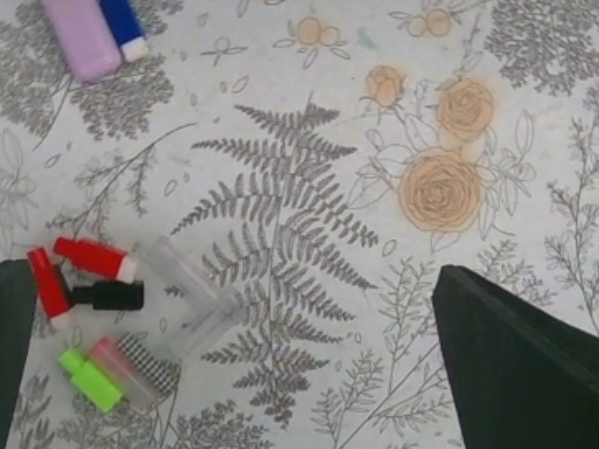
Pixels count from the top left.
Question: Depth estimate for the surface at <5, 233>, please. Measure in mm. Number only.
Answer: 340

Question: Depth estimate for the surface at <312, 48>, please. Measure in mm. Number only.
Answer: 335

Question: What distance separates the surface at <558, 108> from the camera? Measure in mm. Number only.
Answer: 342

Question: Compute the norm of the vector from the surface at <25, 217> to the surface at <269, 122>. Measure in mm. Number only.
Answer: 128

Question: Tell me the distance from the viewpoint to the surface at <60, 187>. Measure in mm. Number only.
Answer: 338

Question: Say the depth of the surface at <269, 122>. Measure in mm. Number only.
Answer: 338

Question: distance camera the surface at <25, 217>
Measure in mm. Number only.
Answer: 339

